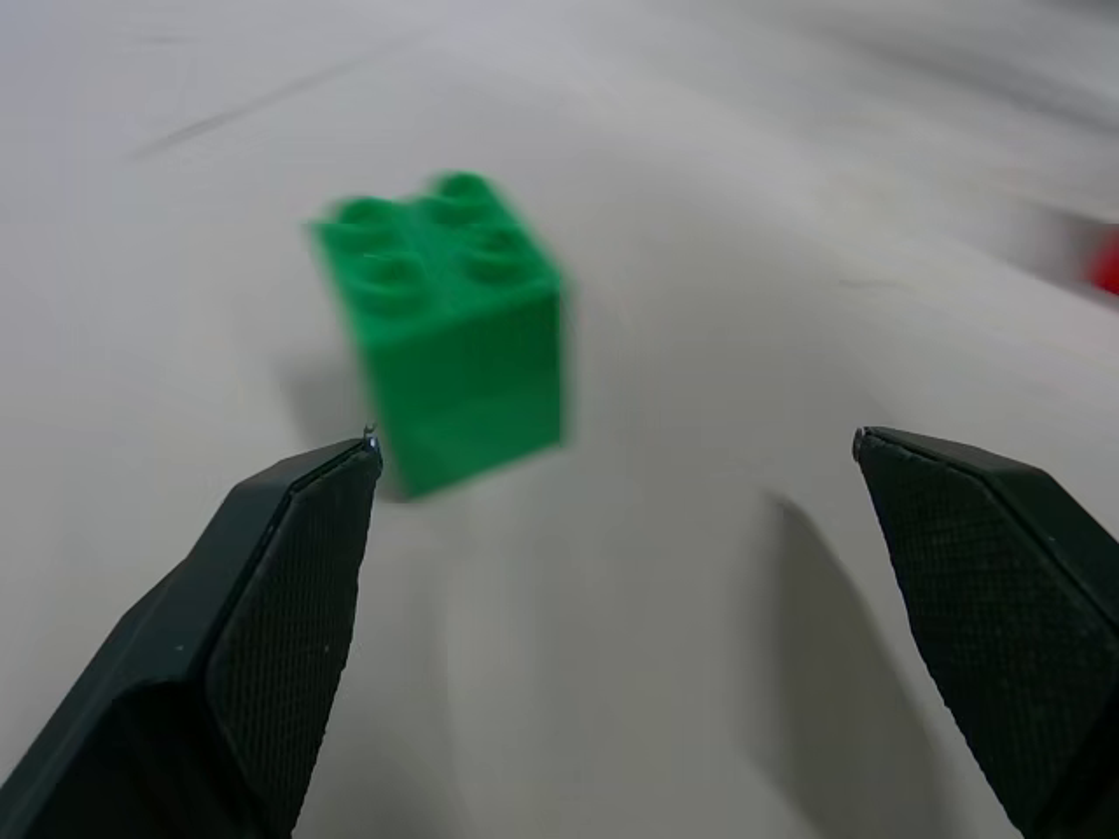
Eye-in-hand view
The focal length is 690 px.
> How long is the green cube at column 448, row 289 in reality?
It's about 4.6 cm long.
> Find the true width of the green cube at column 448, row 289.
Something like 3.0 cm.
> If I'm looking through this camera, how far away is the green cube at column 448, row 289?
I'd say 10.0 cm.
